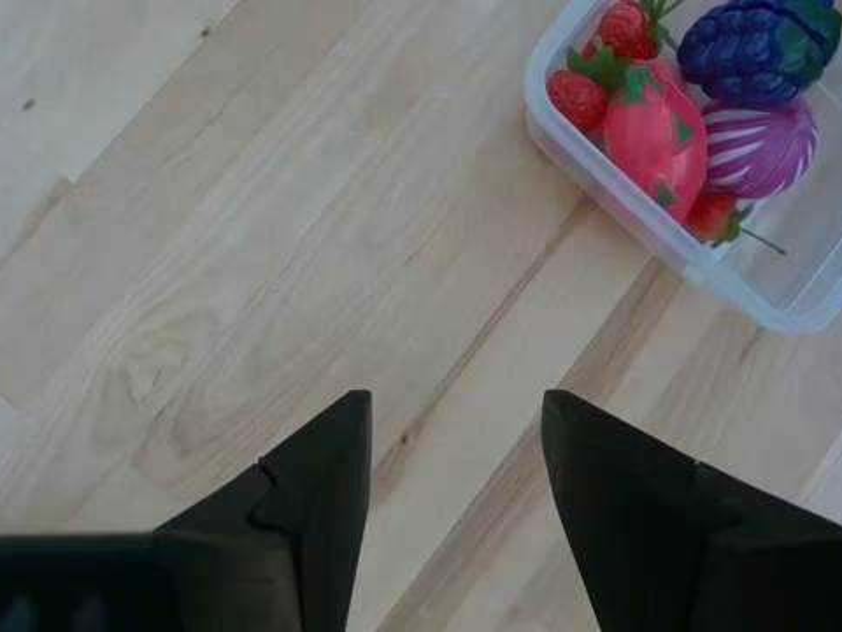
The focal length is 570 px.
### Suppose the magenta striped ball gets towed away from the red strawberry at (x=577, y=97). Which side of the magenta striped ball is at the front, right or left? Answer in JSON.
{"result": "right"}

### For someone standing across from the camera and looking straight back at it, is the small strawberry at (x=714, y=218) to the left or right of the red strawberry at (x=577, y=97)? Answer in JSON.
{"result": "left"}

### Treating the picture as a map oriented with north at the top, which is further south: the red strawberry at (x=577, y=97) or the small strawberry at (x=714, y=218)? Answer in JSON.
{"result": "the small strawberry"}

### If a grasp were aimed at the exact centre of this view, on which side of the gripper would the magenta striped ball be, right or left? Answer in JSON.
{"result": "right"}

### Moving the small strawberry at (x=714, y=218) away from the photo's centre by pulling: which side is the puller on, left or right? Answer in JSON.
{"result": "right"}

